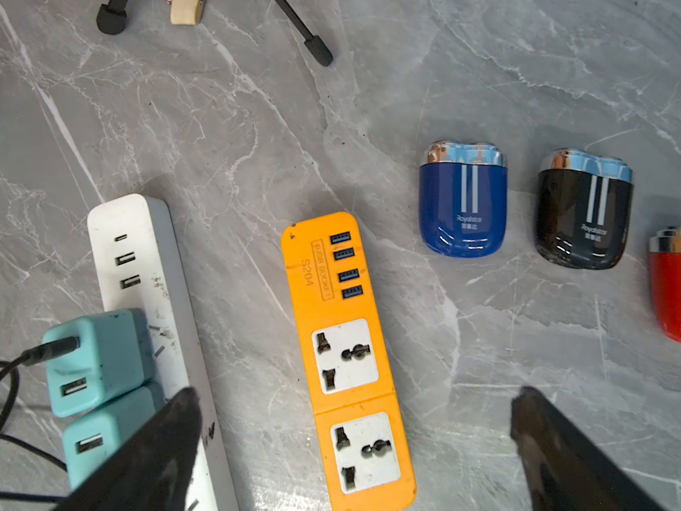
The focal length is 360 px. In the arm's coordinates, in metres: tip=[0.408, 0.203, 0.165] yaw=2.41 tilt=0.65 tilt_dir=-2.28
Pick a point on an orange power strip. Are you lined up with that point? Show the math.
Orange power strip: pixel (343, 360)
Spot straight below the gripper: (362, 334)
Offset right in the image ~ -0.011 m
Offset up in the image ~ -0.014 m
Image right, in the arm's axes = (cos(yaw), sin(yaw)) = (cos(2.41), sin(2.41)) = (-0.744, 0.668)
Image up, in the arm's axes = (-sin(yaw), cos(yaw)) = (-0.668, -0.744)
Move = offset right * image right + offset up * image up = -0.011 * (-0.744, 0.668) + (-0.014) * (-0.668, -0.744) = (0.018, 0.003) m
Target = tip + move = (0.408, 0.203) + (0.018, 0.003) = (0.426, 0.206) m
Length of the move = sqrt(0.018**2 + 0.003**2) = 0.018 m
Lined up (within 0.02 m)? 0.018 < 0.02, so yes
